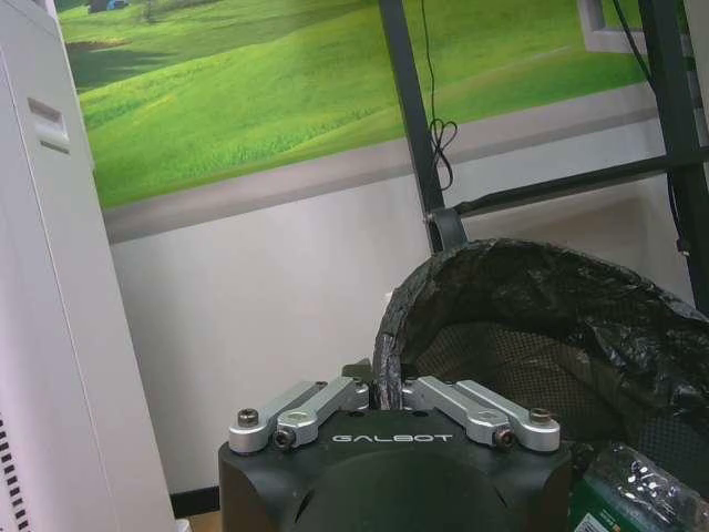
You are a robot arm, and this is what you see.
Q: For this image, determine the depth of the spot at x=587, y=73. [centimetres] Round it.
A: I'd say 96 cm.
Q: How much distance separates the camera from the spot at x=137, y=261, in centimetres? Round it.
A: It's about 103 cm away.
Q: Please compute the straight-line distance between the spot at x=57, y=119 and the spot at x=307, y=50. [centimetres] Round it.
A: Around 53 cm.
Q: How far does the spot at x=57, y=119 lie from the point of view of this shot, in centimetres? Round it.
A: The depth is 69 cm.
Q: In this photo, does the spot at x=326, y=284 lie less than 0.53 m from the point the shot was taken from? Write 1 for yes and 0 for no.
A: 0
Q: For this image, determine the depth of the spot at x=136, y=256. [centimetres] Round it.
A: 103 cm.
